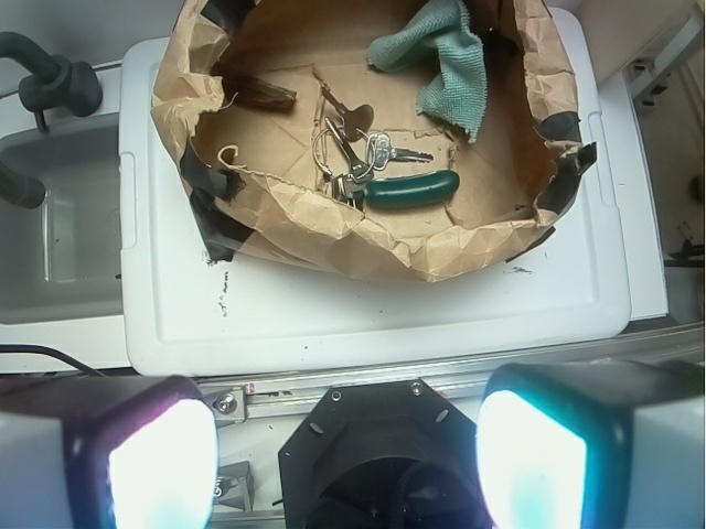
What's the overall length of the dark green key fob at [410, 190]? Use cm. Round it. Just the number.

7

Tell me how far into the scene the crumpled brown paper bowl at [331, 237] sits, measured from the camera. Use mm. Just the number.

183

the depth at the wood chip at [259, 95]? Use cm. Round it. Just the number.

29

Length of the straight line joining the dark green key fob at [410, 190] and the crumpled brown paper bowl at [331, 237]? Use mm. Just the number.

123

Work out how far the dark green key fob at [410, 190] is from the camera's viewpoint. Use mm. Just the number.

280

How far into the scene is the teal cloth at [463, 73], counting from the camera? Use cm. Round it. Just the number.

25

